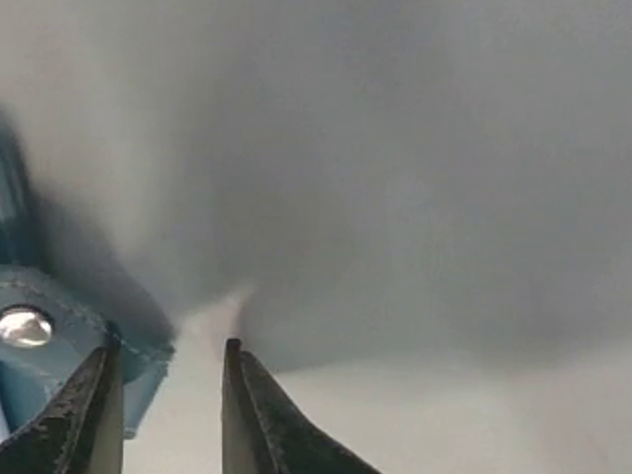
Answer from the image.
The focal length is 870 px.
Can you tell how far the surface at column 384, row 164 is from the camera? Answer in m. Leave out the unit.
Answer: 0.127
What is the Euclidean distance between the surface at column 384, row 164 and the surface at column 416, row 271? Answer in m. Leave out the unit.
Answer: 0.018
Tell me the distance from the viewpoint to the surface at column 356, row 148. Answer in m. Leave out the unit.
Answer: 0.126
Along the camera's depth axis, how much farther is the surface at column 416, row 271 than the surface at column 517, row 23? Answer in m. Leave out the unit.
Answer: 0.023
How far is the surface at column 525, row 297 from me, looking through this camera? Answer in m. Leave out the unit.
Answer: 0.133
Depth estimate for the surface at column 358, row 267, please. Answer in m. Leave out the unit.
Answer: 0.137
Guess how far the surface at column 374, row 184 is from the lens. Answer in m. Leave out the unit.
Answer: 0.129
